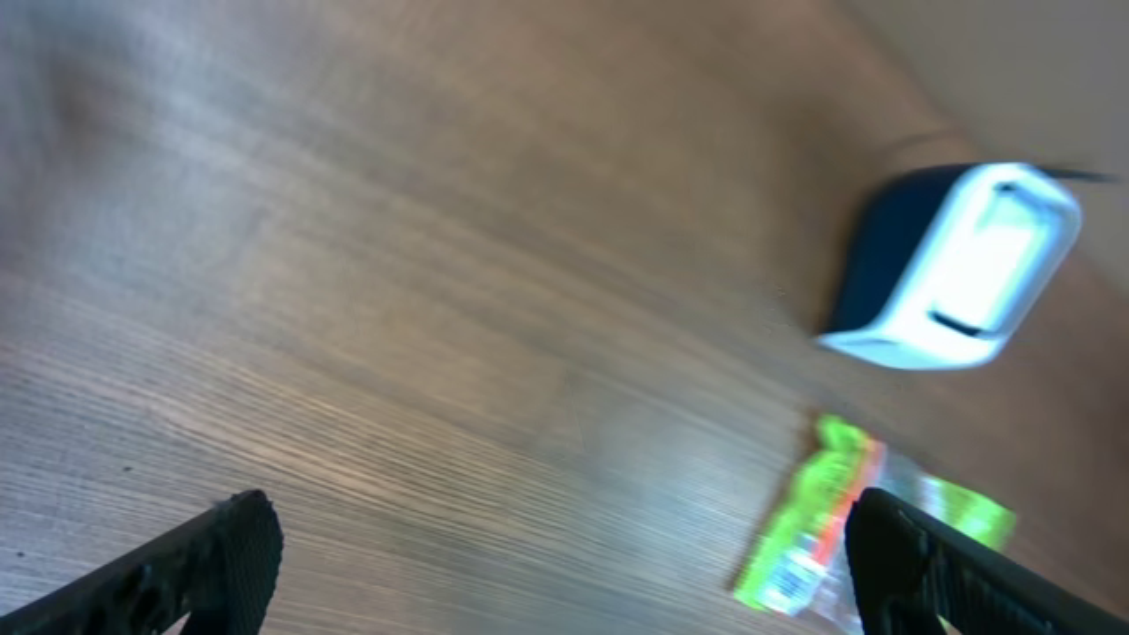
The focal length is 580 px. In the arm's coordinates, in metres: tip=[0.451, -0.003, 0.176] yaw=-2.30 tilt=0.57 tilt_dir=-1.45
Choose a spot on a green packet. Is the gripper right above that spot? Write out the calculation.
Green packet: pixel (794, 579)
Going straight down, the gripper lands at: (406, 373)
Error right in the picture ≈ 0.225 m
Error up in the picture ≈ -0.133 m
Picture right, in the arm's axes = (cos(yaw), sin(yaw)) = (cos(-2.30), sin(-2.30)) = (-0.666, -0.746)
Picture up, in the arm's axes = (-sin(yaw), cos(yaw)) = (0.746, -0.666)
Move = error right × picture right + error up × picture up = 0.225 × (-0.666, -0.746) + (-0.133) × (0.746, -0.666) = (-0.249, -0.079) m
New position = tip + move = (0.451, -0.003) + (-0.249, -0.079) = (0.202, -0.082) m
Distance to move = √((-0.249)² + (-0.079)²) = 0.261 m
Lined up (within 0.02 m)? 0.261 ≥ 0.02, so no
